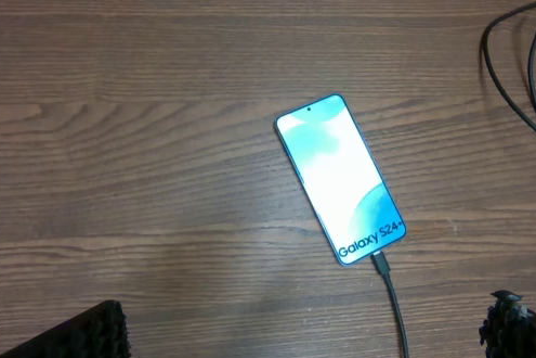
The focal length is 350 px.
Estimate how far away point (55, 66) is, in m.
0.327
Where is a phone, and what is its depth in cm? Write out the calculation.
Position in the image: (328, 151)
Edges: (305, 105), (376, 250)
Apparent size = sqrt((376 - 305)^2 + (250 - 105)^2) = 161 px
Physical size: about 15.7 cm
Distance from the camera = focal length * physical size / apparent size = 350 * 15.7 / 161 = 34.1 cm
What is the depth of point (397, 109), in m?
0.370
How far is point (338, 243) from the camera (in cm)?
33.5
